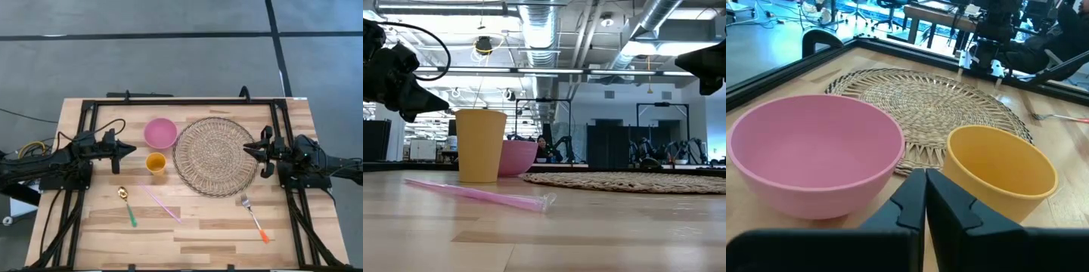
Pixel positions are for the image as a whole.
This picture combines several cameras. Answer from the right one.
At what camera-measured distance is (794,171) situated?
253mm

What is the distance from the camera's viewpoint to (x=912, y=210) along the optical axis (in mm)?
67

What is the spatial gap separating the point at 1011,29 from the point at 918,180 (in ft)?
2.137

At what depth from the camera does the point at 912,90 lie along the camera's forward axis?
51.1 centimetres

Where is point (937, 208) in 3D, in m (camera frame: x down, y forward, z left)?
(0.024, 0.082, -0.010)

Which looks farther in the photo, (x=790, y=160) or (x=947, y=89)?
(x=947, y=89)

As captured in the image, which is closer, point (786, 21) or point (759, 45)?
point (759, 45)

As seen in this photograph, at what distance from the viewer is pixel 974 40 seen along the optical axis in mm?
658

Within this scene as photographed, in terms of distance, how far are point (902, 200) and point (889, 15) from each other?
4712 mm

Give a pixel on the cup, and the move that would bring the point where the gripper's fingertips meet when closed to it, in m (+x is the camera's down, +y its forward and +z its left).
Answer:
(1001, 170), offset (0.011, 0.111, -0.076)

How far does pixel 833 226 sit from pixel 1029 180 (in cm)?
17.7

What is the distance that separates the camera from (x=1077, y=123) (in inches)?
21.65

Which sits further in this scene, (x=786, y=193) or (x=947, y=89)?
(x=947, y=89)

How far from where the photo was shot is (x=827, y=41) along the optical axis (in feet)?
2.044

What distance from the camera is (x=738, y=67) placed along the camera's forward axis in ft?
7.874

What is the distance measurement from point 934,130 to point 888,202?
327 millimetres

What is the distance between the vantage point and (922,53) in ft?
2.443

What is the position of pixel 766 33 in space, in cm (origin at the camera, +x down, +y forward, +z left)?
(-149.4, 349.2, 204.0)
